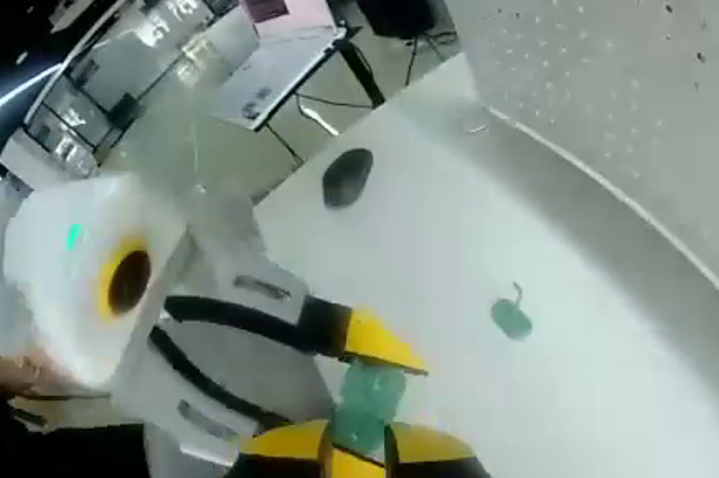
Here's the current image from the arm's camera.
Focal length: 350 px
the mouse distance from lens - 18.9 in
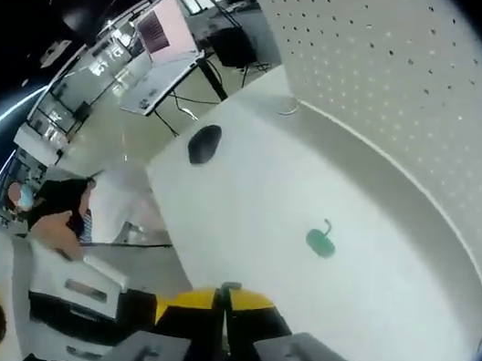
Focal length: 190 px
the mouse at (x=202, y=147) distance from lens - 15.5 in
